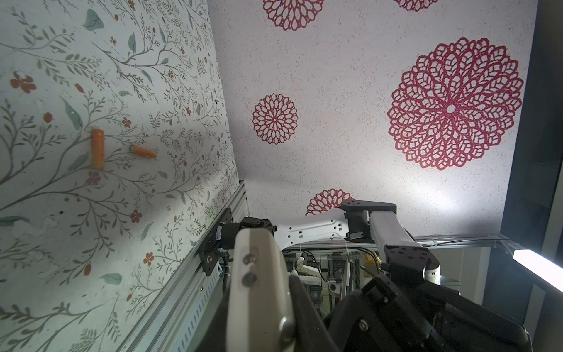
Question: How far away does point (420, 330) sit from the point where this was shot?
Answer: 5.7 in

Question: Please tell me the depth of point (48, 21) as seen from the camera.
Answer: 7.7 in

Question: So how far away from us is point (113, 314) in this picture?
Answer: 9.1 in

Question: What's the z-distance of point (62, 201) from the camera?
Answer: 7.6 in

